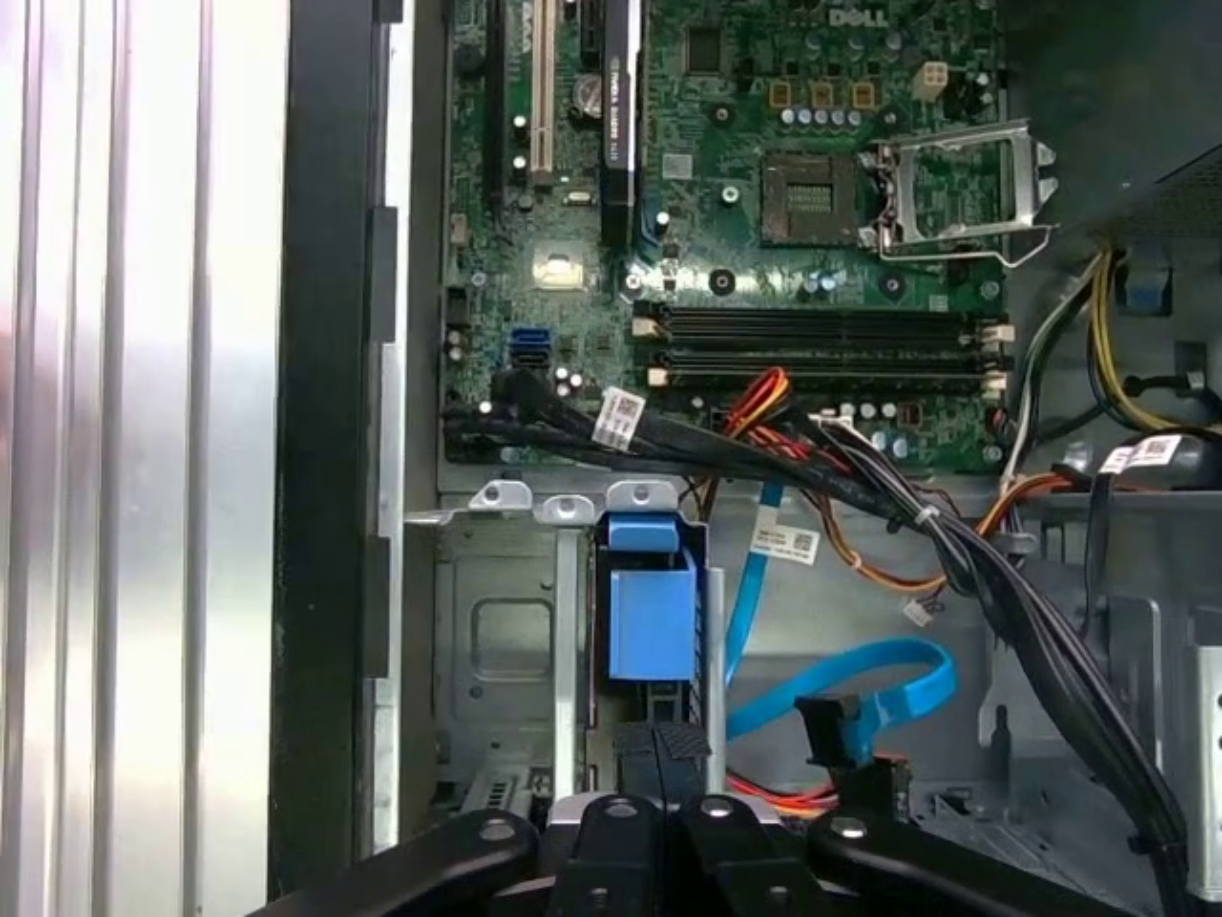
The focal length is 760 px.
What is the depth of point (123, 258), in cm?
34.0
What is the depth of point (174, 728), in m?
0.335
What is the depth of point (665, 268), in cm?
32.8
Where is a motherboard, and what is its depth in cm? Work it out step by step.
Pixel: (697, 186)
Edges: (446, 225), (983, 236)
Size in the image = √((983 - 446)² + (236 - 225)²) = 537 px
Actual size ≈ 22.5 cm
Depth = focal length · actual size / size in the image = 760 · 22.5 / 537 = 31.8 cm
